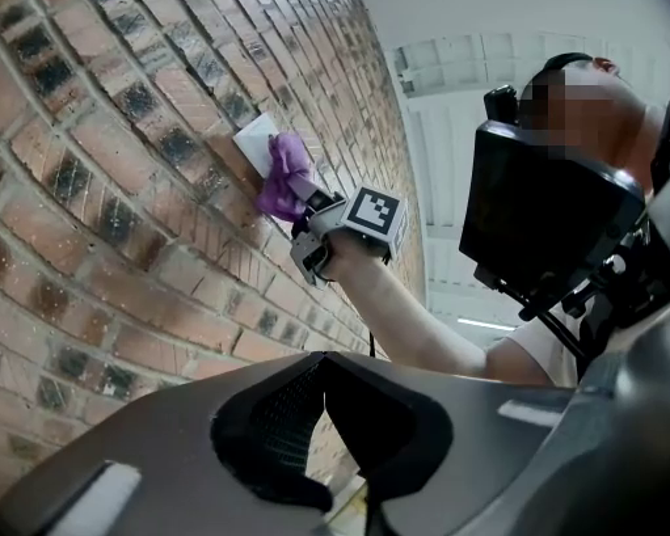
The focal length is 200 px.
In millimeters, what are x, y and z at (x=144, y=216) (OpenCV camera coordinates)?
(-229, -56, 172)

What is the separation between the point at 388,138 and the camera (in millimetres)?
793

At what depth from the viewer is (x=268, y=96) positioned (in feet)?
0.890

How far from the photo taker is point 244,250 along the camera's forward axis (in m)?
0.306

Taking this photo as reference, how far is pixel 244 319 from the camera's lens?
0.327 metres

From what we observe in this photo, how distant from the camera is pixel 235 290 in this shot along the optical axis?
30.4 cm

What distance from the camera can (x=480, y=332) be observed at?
3478mm

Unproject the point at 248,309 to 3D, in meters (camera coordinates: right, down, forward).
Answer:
(-0.152, 0.077, 0.332)

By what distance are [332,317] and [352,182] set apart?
1.357ft

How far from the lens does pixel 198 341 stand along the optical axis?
259mm

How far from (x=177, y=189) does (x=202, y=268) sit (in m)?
0.116

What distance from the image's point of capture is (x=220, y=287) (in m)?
0.281

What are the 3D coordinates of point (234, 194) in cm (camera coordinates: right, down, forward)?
(-15.7, -11.3, 27.0)

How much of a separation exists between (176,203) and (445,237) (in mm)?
2380

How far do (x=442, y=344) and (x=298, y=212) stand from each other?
26.5 cm

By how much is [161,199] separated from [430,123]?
1742mm

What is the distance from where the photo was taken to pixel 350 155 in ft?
1.781

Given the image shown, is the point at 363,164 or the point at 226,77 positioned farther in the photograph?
the point at 363,164

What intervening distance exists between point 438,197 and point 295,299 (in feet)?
6.336

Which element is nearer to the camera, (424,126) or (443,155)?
(424,126)

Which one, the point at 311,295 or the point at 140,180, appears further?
the point at 311,295

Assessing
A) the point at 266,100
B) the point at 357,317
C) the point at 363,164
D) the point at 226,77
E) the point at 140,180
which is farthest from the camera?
the point at 357,317

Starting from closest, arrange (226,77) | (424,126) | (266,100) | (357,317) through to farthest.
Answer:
1. (226,77)
2. (266,100)
3. (357,317)
4. (424,126)
